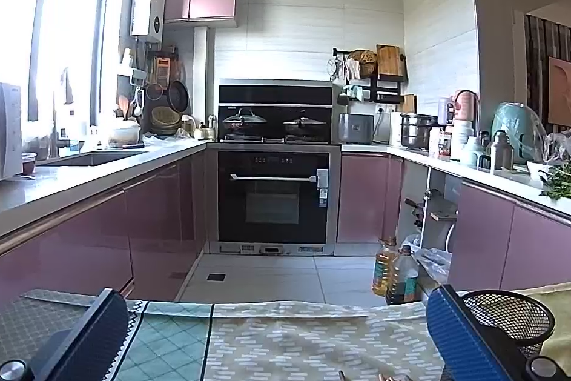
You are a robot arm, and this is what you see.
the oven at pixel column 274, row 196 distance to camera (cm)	251.2
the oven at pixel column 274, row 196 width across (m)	0.868
